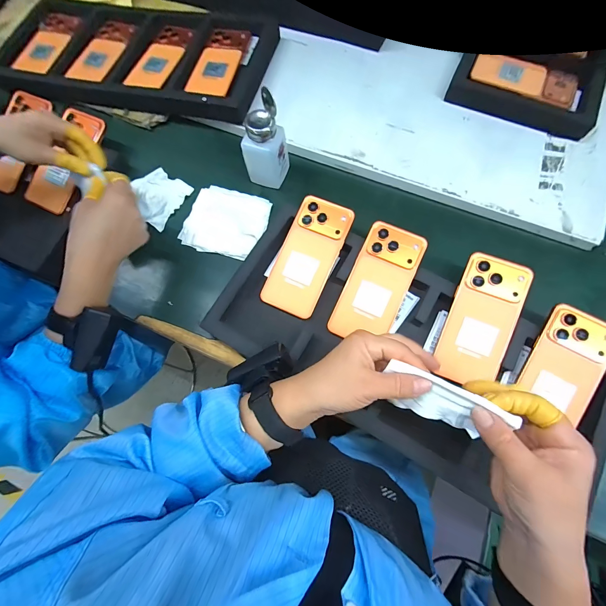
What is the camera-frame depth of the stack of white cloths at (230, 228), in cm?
46.7
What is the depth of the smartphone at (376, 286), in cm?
39.6
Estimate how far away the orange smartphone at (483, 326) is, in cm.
37.5
